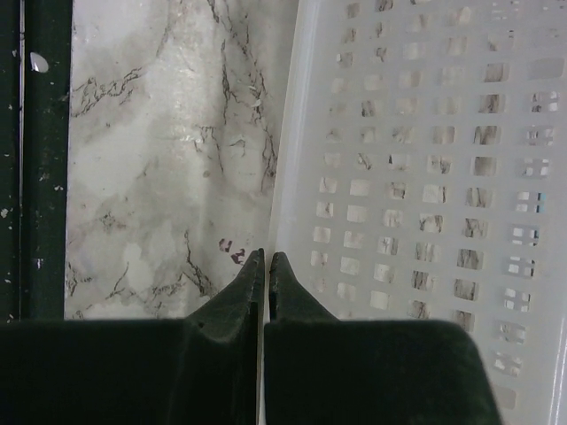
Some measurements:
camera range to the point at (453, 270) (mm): 155
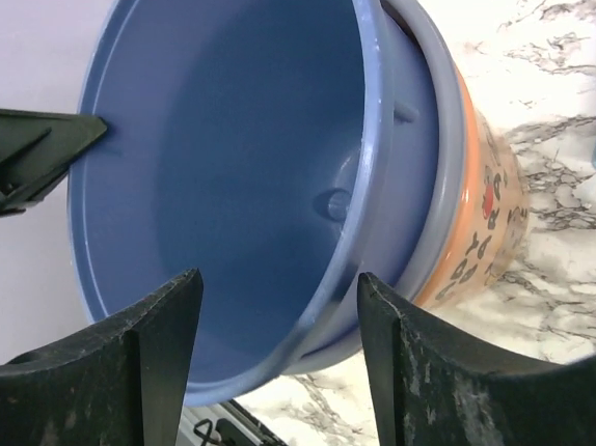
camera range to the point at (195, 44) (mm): 273
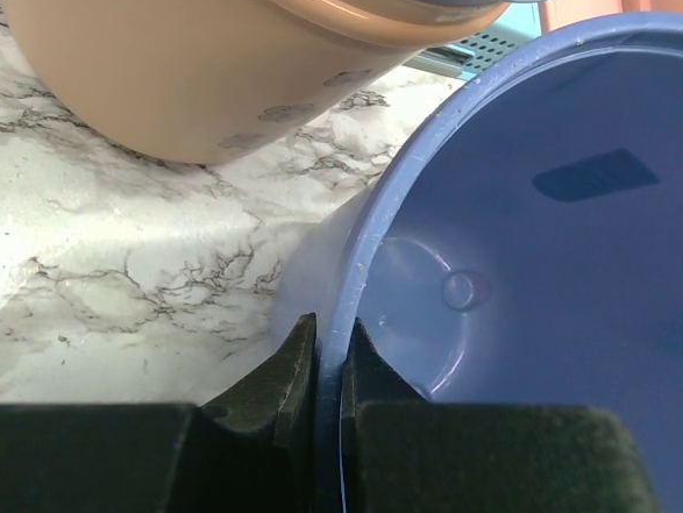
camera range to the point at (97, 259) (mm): 310
